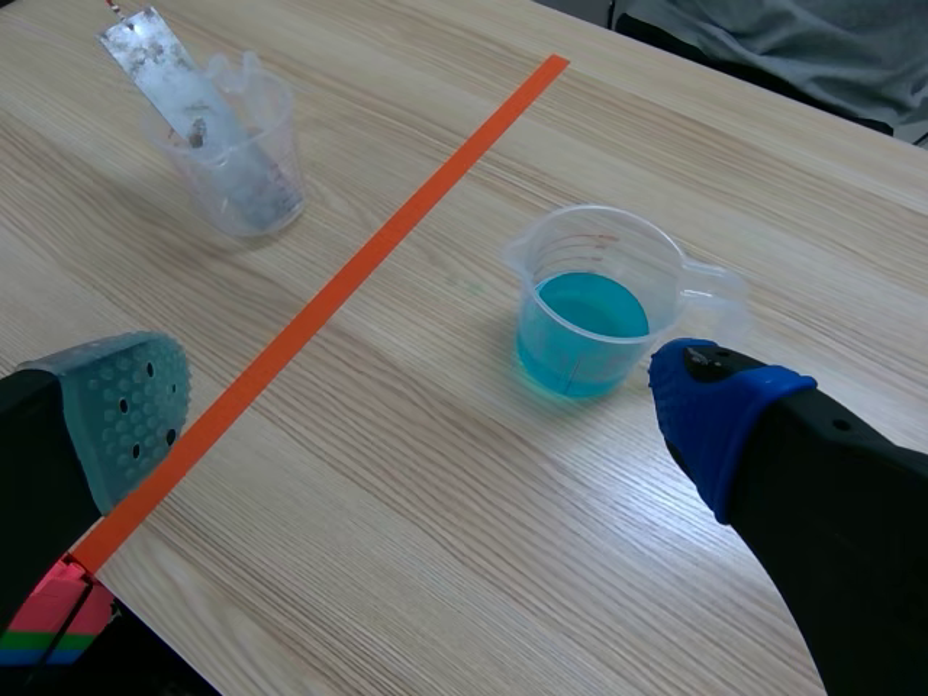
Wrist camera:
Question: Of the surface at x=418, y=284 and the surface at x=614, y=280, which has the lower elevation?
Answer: the surface at x=418, y=284

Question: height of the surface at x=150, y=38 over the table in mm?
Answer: about 114 mm

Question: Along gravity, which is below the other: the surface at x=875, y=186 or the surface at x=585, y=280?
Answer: the surface at x=875, y=186

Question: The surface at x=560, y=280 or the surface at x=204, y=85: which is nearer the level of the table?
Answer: the surface at x=560, y=280

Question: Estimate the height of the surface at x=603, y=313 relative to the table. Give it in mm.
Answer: about 28 mm

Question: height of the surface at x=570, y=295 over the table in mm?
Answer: about 31 mm

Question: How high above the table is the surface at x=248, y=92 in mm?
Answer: about 70 mm

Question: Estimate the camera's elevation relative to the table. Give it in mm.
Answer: about 333 mm

